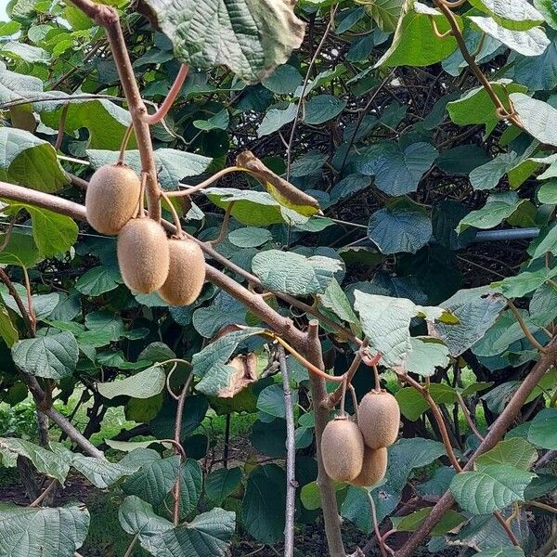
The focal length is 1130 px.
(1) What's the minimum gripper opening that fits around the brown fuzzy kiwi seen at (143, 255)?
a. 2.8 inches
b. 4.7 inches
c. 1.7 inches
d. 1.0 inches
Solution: c. 1.7 inches
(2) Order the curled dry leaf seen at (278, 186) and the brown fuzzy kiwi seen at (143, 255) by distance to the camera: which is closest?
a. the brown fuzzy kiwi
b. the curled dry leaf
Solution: a. the brown fuzzy kiwi
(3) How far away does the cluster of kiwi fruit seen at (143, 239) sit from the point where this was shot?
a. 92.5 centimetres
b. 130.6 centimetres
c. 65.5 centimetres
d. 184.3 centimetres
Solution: a. 92.5 centimetres
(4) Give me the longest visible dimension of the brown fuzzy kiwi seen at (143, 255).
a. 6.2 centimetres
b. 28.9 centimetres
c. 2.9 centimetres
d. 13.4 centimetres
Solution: a. 6.2 centimetres
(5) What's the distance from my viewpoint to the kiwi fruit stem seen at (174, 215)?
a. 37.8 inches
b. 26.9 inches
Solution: a. 37.8 inches
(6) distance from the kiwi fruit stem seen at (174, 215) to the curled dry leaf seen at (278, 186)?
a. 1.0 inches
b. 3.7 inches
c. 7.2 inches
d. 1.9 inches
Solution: c. 7.2 inches
